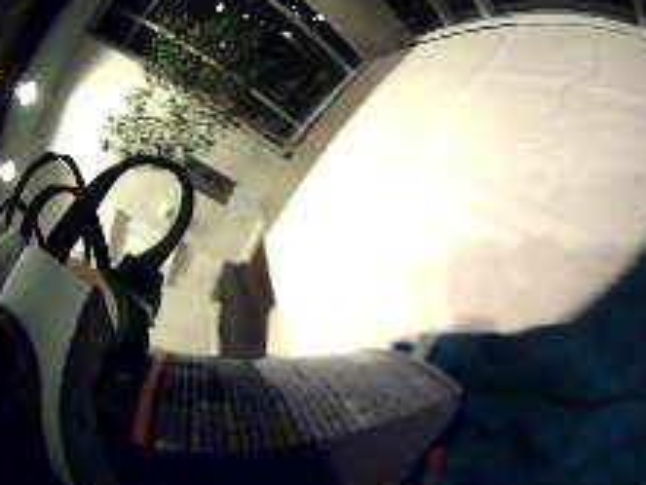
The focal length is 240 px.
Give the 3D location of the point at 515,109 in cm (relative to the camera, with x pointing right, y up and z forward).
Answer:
(30.7, 21.8, 25.9)

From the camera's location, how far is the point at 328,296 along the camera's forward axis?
18.65 inches

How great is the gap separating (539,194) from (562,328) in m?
0.166

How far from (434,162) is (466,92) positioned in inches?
7.92

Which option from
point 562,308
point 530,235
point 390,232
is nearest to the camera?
point 562,308

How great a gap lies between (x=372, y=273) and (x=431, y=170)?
210 millimetres

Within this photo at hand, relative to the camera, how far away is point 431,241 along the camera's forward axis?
1.066ft

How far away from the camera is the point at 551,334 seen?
133mm

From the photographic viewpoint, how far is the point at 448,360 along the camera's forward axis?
0.208 metres

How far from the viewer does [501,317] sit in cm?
19.9

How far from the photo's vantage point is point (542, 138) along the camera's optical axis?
21.0 cm

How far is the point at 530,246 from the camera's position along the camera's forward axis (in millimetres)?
196

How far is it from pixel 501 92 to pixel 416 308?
16.51 inches

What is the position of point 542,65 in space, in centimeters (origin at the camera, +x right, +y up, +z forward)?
(38.6, 32.7, 21.8)

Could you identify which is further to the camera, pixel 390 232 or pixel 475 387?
pixel 390 232

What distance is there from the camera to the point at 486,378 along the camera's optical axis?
166mm

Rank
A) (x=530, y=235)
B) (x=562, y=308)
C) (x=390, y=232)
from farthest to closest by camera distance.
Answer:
(x=390, y=232) > (x=530, y=235) > (x=562, y=308)

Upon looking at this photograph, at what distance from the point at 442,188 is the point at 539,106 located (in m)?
0.221

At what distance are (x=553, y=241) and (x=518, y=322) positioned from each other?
3.87 inches

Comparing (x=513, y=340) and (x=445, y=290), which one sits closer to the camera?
(x=513, y=340)

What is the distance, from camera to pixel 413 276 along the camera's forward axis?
1.073 feet

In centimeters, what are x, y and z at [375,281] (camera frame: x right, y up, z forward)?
(8.5, -6.6, 38.6)
